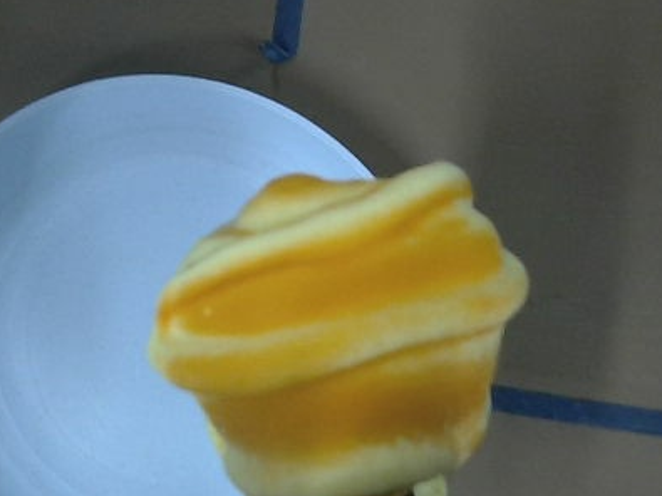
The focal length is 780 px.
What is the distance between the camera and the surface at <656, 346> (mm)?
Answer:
about 303mm
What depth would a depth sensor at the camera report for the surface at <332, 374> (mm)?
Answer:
about 121mm
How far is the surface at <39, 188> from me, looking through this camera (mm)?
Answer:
about 287mm
